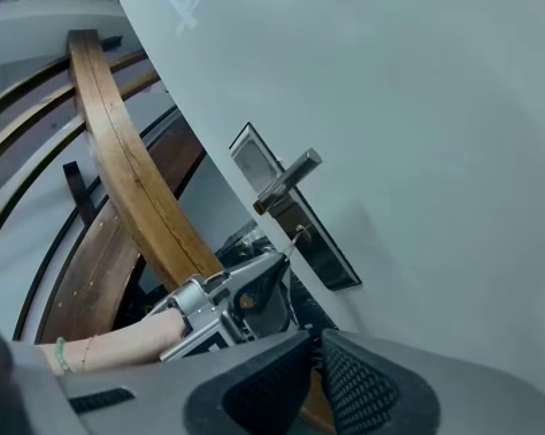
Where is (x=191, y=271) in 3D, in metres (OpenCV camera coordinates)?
(-0.247, 0.158, 0.593)

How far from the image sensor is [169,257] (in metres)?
0.575

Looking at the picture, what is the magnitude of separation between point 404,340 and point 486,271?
228 mm

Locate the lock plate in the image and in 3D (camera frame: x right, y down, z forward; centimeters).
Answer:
(306, 234), at (5.9, 2.9, 34.5)

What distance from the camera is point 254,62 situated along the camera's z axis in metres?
0.284

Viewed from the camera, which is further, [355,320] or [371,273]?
[355,320]

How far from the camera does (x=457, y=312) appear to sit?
0.746ft

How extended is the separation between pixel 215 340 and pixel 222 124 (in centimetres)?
35.3

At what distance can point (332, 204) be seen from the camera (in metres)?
0.303

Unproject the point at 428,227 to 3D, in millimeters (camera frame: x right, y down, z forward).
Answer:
(208, 10, 222)

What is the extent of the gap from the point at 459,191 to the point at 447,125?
0.082 meters

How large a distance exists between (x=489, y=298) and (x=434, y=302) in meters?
0.092

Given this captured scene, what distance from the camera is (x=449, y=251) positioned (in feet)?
0.696

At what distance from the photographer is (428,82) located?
0.163 metres

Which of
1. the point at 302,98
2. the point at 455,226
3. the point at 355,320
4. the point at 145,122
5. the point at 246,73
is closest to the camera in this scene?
the point at 455,226

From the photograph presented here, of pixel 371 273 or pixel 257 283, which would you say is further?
pixel 371 273

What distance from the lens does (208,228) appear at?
2403 mm

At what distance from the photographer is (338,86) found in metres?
0.228
